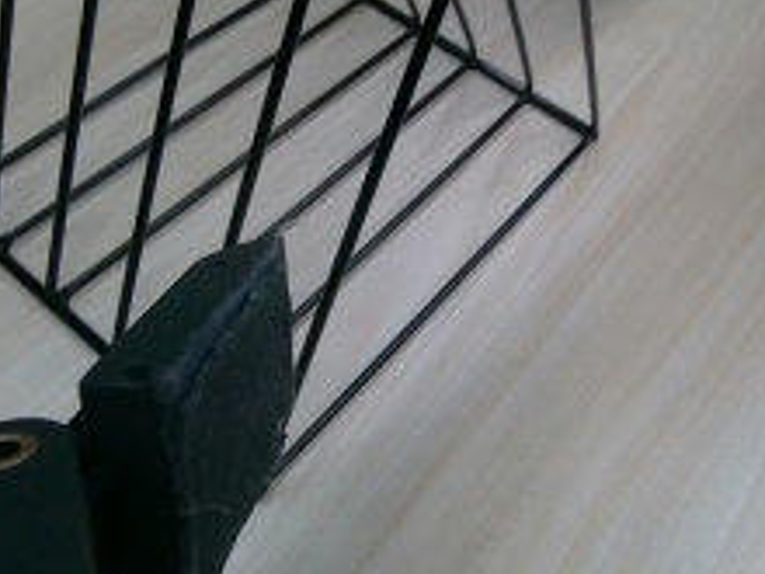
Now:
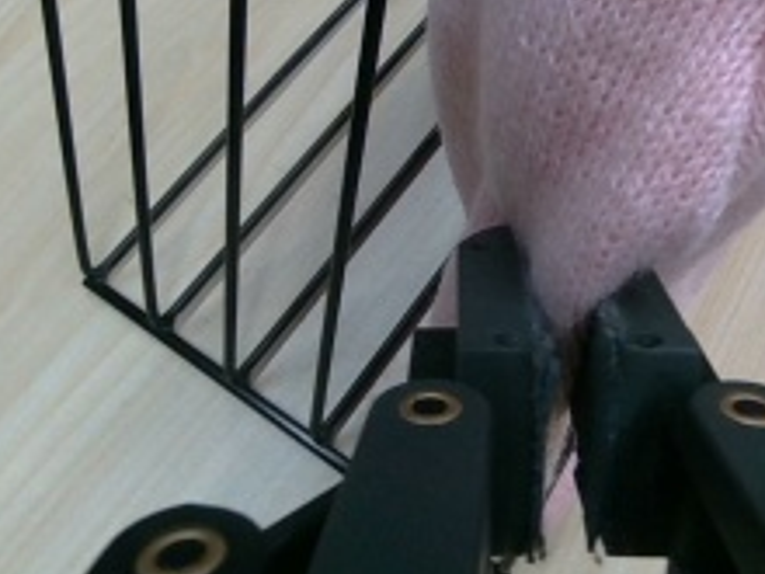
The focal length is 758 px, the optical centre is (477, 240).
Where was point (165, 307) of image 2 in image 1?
[2, 233]
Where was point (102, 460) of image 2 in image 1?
out of view
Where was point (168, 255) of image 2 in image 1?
[15, 194]
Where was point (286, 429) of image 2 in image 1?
[95, 345]
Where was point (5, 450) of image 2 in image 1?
out of view
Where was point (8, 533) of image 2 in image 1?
out of view
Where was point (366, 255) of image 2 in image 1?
[199, 216]
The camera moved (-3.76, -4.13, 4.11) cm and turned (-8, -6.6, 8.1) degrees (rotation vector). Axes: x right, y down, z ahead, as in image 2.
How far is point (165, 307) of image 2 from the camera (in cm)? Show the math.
Match in image 1: (2, 233)
Lens distortion: small
With the camera's turn undone = (2, 233) rotated by (8, 6.6, -8.1) degrees = (110, 188)
Parallax in y = 188 - 307 = -119 px
Pixels from centre = 188 - 240 = -52 px
Depth = (focal length * move down - pixels from centre * move ahead) / parallax = (758 * (-4.13) - (-52) * 4.11) / (-119) = (-3130.54 - (-213.72)) / (-119) = -2916.82 / (-119) = 24.5 cm
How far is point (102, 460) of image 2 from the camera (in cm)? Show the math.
Match in image 1: out of view, so can't triangulate
Depth by eye: about 22.3 cm
